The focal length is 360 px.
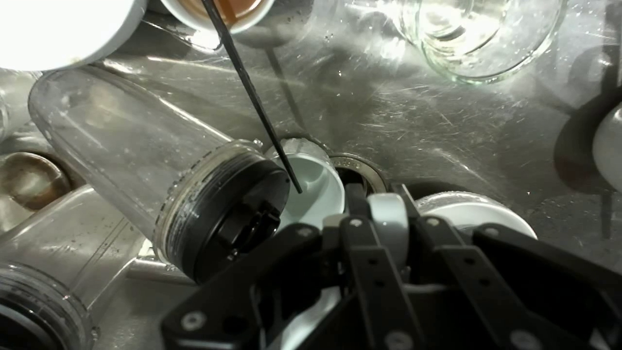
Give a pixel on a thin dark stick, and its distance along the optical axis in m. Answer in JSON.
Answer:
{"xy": [250, 90], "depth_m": 0.272}

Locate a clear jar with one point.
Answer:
(121, 141)

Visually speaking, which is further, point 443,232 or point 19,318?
point 19,318

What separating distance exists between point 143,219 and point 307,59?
0.658 feet

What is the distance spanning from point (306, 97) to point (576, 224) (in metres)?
0.34

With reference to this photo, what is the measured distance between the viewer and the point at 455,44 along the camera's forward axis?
0.905 ft

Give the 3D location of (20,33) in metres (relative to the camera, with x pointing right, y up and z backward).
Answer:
(-0.193, 0.094, -0.236)

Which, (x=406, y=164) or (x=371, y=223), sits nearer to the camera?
(x=371, y=223)

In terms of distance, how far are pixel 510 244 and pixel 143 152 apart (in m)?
0.22

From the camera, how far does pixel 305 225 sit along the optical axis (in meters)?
0.12

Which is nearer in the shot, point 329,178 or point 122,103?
point 122,103

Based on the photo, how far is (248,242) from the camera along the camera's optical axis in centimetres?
23.4

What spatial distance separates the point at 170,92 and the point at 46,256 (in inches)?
6.99

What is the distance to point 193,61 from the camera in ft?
1.09

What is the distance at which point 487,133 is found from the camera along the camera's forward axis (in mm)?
367

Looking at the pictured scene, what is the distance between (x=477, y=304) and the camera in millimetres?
80

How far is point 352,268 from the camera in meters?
0.10

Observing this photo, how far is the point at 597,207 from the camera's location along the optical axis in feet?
1.32

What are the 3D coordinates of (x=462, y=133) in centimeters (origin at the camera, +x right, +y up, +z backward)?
(15.3, 4.4, -36.6)
